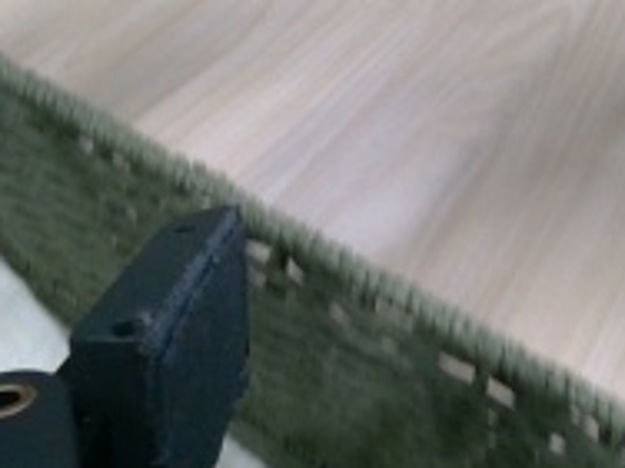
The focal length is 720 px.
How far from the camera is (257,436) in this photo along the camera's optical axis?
23.7 cm

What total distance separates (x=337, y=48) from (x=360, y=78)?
0.082ft

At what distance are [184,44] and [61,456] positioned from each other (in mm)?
333

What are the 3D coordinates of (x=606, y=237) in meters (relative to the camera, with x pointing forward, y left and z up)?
(0.304, -0.129, -0.001)

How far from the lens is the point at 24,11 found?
1.259ft

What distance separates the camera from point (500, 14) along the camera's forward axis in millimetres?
391

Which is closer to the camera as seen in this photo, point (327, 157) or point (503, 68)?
point (327, 157)

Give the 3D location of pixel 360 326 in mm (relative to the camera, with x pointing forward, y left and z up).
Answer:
(160, -11, -20)

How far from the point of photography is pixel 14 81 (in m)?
0.187

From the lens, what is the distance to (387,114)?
0.344 m

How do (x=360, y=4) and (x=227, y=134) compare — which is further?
(x=360, y=4)

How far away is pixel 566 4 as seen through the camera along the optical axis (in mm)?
398

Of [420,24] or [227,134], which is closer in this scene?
[227,134]

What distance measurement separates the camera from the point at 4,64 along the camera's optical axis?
19.1 centimetres

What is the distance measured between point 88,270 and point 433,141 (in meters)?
0.171

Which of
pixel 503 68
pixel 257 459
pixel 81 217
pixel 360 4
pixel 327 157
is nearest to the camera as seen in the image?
pixel 81 217

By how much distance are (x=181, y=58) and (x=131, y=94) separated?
0.033 meters

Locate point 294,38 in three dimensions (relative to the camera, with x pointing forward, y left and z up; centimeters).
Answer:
(37.6, 0.8, 10.2)

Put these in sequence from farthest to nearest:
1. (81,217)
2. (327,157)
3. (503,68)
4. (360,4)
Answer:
(360,4) → (503,68) → (327,157) → (81,217)

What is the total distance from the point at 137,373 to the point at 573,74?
1.131 feet

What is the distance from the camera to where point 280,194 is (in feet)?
1.036

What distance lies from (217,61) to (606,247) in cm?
20.7

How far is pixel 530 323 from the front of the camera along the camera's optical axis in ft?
0.919
